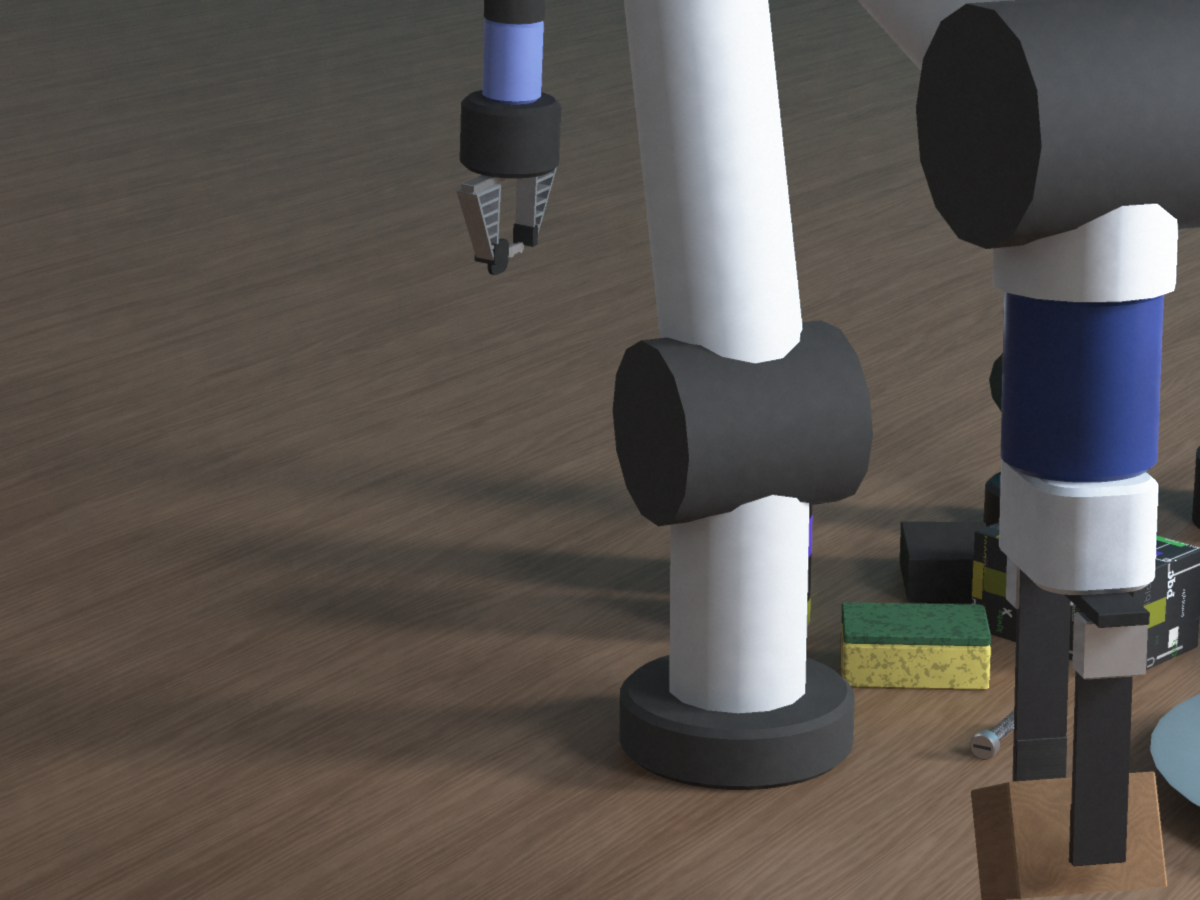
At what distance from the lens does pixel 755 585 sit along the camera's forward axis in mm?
1474

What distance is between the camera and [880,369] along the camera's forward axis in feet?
7.522

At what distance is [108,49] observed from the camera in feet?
12.922

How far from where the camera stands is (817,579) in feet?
5.909

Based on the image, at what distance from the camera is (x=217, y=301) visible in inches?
99.17

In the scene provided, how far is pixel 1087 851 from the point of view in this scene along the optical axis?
1.176 m

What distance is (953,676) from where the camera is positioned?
1.613 m

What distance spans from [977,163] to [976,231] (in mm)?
28

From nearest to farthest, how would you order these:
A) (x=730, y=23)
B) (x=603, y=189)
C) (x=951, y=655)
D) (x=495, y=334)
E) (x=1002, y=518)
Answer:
1. (x=1002, y=518)
2. (x=730, y=23)
3. (x=951, y=655)
4. (x=495, y=334)
5. (x=603, y=189)

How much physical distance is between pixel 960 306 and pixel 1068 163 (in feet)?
4.655

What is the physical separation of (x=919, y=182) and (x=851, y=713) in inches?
62.69

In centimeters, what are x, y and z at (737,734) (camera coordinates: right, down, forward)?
(7.3, 15.2, 147.1)

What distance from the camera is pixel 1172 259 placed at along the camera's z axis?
113.7 centimetres

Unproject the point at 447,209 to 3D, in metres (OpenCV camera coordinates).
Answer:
(-0.160, -0.253, 2.899)

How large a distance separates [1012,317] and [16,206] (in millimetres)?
1944

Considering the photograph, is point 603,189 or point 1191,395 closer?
point 1191,395

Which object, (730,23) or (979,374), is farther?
(979,374)

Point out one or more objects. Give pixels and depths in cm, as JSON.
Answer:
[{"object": "bolt", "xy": [991, 738], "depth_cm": 151.5}, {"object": "sponge", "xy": [915, 646], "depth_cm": 161.0}]
